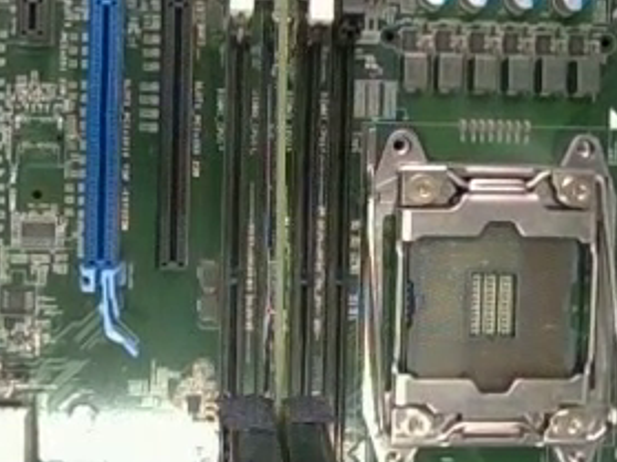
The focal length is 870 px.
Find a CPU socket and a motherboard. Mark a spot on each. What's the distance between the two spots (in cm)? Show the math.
CPU socket: pixel (498, 350), depth ≈ 26.2 cm
Motherboard: pixel (131, 124), depth ≈ 25.9 cm
Offset across the image ≈ 12.9 cm
Depth offset = 26.2 - 25.9 = 0.3 cm
Total distance = √(offset across the image² + depth offset²) = √(12.9² + 0.3²) = 12.9 cm
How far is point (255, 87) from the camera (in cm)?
25.9
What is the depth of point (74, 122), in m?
0.258
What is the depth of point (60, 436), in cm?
25.8
